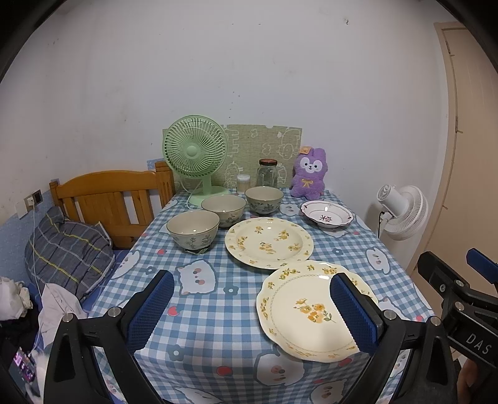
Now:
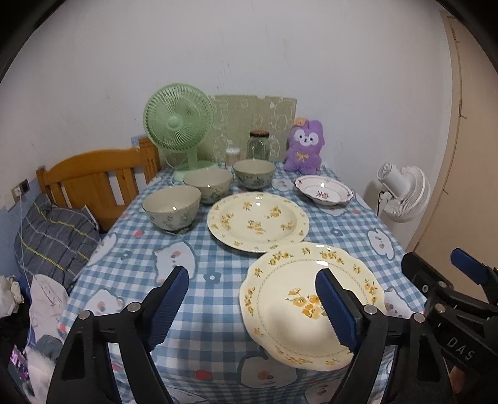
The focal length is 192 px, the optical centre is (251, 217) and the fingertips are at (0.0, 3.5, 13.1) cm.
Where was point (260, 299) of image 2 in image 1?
[272, 307]
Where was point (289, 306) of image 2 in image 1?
[297, 313]
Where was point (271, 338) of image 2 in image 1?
[282, 337]
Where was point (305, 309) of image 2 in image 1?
[310, 315]
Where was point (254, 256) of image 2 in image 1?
[266, 273]
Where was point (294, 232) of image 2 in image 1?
[301, 252]
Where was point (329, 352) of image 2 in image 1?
[331, 349]
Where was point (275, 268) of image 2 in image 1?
[285, 281]
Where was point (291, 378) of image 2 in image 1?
[299, 373]
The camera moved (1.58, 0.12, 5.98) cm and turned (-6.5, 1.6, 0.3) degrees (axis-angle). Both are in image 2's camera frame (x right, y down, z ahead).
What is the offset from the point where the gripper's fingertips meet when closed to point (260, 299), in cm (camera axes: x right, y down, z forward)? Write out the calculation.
Match in image 1: (272, 307)
Lens distortion: too large to triangulate
Depth by eye ≈ 25.0 cm
Right of the camera ≈ 1.3 cm
Down from the camera ≈ 11.5 cm
Offset = (right, down, depth) − fingertips = (1.3, 11.5, 25.0) − (0.0, 3.5, 13.1) = (1.3, 8.0, 11.9) cm
If I closed now, would that point be between the fingertips? no
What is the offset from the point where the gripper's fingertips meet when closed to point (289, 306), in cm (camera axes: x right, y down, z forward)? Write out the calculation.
Match in image 1: (297, 313)
Lens distortion: too large to triangulate
Depth by eye ≈ 24.7 cm
Right of the camera ≈ 5.5 cm
Down from the camera ≈ 12.7 cm
Offset = (right, down, depth) − fingertips = (5.5, 12.7, 24.7) − (0.0, 3.5, 13.1) = (5.5, 9.2, 11.6) cm
If I closed now, would that point be between the fingertips? no
